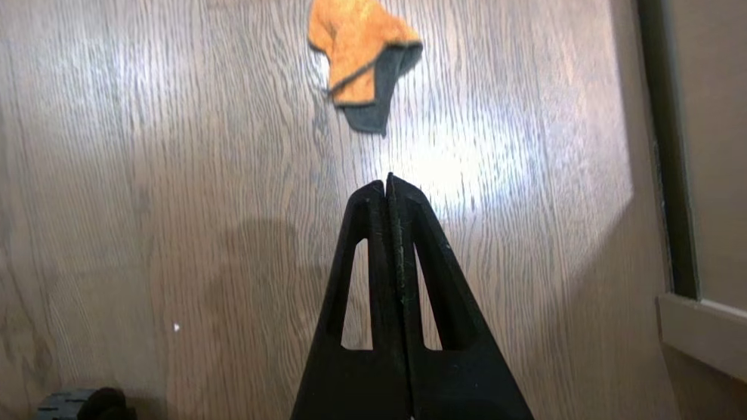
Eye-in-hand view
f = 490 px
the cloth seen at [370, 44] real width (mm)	119
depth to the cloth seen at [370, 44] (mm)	543
